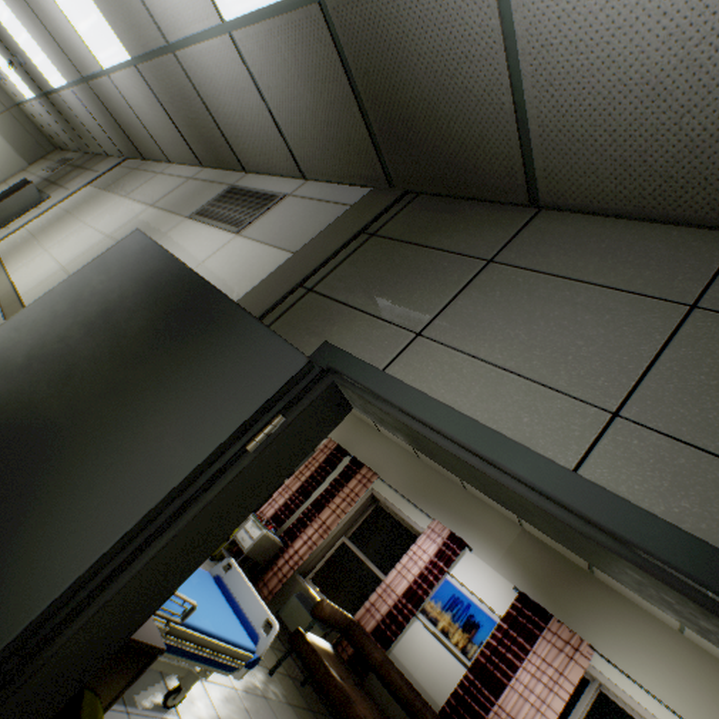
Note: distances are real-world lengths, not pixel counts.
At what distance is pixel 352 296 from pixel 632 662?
17.0 ft

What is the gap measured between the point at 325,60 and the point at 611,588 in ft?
19.4

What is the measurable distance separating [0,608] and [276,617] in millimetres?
5703

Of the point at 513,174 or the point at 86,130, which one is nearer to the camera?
the point at 513,174

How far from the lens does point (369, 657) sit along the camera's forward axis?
5.34 meters

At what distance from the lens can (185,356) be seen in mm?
2004

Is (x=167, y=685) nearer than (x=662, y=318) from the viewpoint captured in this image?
No

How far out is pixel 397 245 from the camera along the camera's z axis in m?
2.39

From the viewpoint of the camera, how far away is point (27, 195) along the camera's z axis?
658 centimetres

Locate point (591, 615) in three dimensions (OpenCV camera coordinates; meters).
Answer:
(2.70, 2.98, 4.97)

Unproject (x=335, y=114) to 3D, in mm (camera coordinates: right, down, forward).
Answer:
(-128, -1417, 2723)

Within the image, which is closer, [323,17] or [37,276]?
[323,17]

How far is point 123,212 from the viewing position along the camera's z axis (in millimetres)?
5063

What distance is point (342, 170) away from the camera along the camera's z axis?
121 inches

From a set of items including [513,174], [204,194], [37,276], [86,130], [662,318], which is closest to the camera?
[662,318]

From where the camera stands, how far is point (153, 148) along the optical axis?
583cm

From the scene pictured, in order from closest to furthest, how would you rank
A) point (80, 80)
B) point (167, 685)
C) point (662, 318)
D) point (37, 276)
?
1. point (662, 318)
2. point (167, 685)
3. point (37, 276)
4. point (80, 80)

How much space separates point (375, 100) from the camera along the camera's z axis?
2.40 metres

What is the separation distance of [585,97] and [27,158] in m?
13.3

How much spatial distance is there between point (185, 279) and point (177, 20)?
2203 millimetres

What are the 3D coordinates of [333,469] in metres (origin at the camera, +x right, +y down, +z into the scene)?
(-0.42, 1.91, 7.91)

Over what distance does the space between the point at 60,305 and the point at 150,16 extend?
2507mm

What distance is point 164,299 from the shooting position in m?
2.23
